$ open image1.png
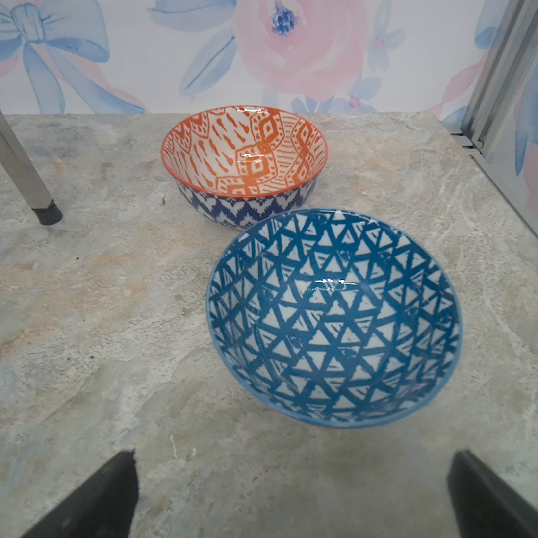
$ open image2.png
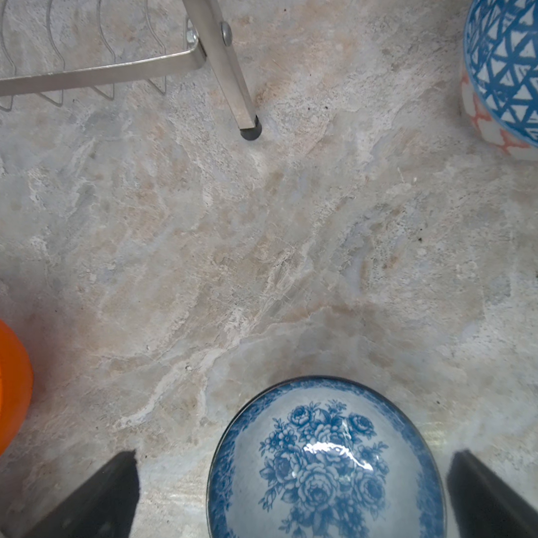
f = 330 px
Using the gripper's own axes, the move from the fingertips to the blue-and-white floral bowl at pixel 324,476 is 0.021 m right, 0.108 m down and 0.072 m forward.
